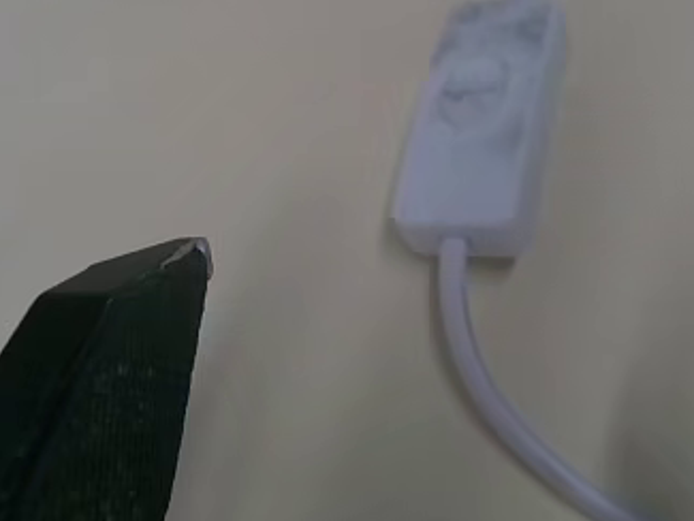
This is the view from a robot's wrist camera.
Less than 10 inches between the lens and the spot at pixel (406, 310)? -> yes
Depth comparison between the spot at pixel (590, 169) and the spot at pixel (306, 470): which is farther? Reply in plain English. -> The spot at pixel (590, 169) is deeper.
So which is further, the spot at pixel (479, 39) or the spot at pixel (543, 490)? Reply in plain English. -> That's the spot at pixel (479, 39).
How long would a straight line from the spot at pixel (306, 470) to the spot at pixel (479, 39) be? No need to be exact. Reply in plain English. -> It comes to 3 inches.
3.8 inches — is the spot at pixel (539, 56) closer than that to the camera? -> no
